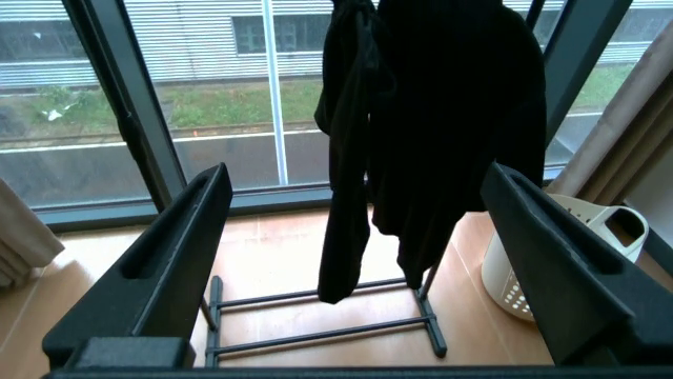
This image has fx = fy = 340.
Q1. Please tell me the depth of the spot at (304, 141) as seen from the camera. Report lengths in inches.
A1. 56.3 inches.

Q2. how far away is the spot at (25, 124) from the camera in this shot
Report lengths in inches.
A2. 46.2 inches.

Q3. 30 inches — is the spot at (242, 45) closer than that to the camera? Reply YES or NO.
A3. NO.

Q4. How far is the spot at (243, 106) from where the picture was taken? Report lengths in inches.
A4. 51.4 inches.

Q5. Give the depth of the spot at (511, 342) relative to the camera. Report lengths in inches.
A5. 46.1 inches.

Q6. What is the depth value of the spot at (531, 328)? Report lengths in inches.
A6. 47.3 inches.

